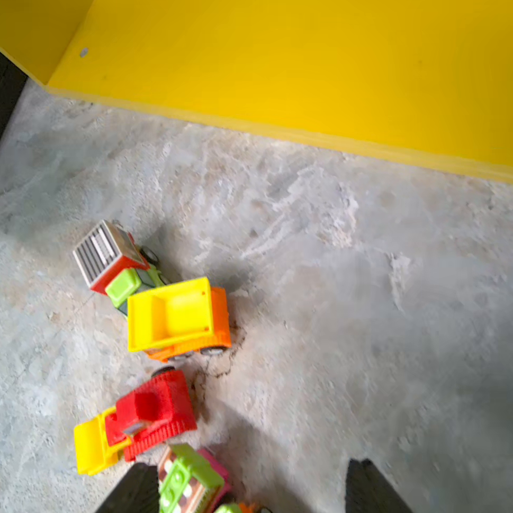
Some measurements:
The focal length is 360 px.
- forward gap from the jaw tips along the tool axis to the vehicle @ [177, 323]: 8.1 centimetres
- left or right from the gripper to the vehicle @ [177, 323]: Left
